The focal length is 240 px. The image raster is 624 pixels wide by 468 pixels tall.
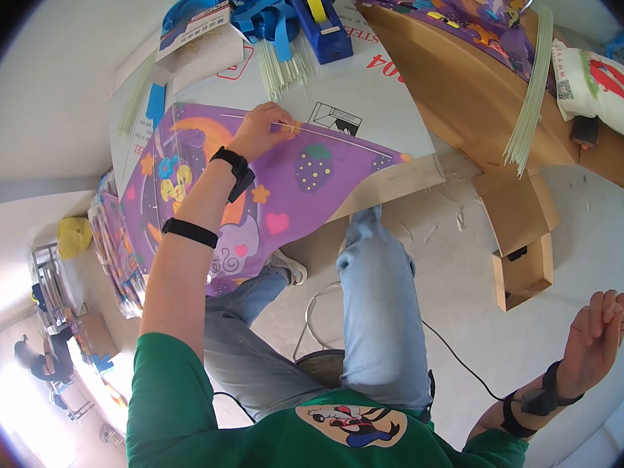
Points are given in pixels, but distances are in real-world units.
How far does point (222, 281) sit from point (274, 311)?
0.49m

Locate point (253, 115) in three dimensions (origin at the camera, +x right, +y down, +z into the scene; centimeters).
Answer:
(-9.9, -20.0, 36.2)

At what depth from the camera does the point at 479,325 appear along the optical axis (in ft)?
2.66

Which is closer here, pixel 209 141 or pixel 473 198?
pixel 209 141

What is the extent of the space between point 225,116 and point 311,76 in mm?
195

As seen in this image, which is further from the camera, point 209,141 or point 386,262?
point 209,141

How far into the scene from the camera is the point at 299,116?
41.5cm

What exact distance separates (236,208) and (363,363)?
385mm

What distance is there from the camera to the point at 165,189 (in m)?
0.49

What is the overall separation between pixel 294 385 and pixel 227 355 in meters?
0.17

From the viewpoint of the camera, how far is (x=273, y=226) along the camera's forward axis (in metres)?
0.46

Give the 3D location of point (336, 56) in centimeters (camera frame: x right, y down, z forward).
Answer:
(4.2, -34.0, 36.6)

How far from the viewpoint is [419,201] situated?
810 millimetres

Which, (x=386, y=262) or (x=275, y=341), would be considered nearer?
(x=386, y=262)

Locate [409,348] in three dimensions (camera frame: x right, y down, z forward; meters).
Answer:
(0.165, 0.196, 0.353)

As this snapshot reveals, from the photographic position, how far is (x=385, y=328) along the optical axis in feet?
1.17

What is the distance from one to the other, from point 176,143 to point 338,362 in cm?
64.8

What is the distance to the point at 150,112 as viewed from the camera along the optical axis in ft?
1.55

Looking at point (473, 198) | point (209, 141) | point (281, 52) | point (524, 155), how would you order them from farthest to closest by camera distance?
point (473, 198) → point (209, 141) → point (281, 52) → point (524, 155)

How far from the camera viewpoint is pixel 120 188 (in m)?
0.53

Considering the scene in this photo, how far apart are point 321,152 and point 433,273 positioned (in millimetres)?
690

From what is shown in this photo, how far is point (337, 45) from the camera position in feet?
1.09

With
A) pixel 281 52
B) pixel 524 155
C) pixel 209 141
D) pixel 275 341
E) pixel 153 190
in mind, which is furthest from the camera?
pixel 275 341
